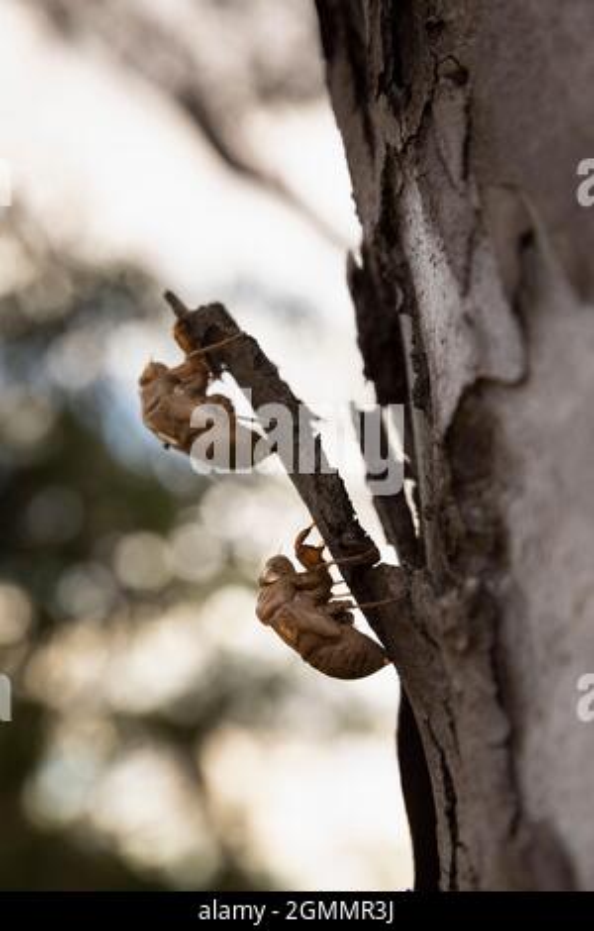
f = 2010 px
The brown cicada shell at (x=315, y=617) is how far from the camera?
A) 147 cm
B) 19 cm
C) 75 cm
D) 38 cm
Answer: D
is the spot at (x=517, y=583) nearer to camera compared to the small branch on trunk at (x=303, y=430)
A) No
B) Yes
Answer: B
How far does the spot at (x=537, y=82) lie from the point of view of this shot?
A) 33 cm
B) 15 cm
Answer: A
Estimate depth: the spot at (x=529, y=531).
A) 71 cm
B) 47 cm
C) 31 cm
Answer: C
Let me know the depth of the spot at (x=531, y=411).
A) 16 cm
B) 31 cm
Answer: B
I'd like to know the distance between the spot at (x=517, y=583) and the small branch on trunk at (x=303, y=430).
A) 4 cm
B) 7 cm
Answer: B
Using depth, how far is the brown cicada shell at (x=315, y=617) from the spot at (x=529, y=531)?
A) 28 cm
B) 15 cm
C) 8 cm
Answer: C
From the spot at (x=531, y=411), how far is the spot at (x=537, y=82)?
A) 9 cm
B) 6 cm
Answer: B
